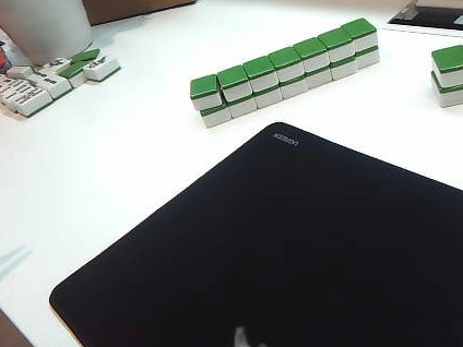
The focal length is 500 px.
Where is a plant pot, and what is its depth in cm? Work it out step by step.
Location: (43, 16)
Endpoints: (9, 34), (82, 5)
Size in the image = sqrt((82 - 9)^2 + (34 - 5)^2) = 79 px
True size ≈ 12.7 cm
Distance from the camera = focal length * true size / size in the image = 500 * 12.7 / 79 = 80.4 cm
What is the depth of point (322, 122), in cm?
54.8
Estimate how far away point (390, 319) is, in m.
0.339
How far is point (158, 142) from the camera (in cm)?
59.4
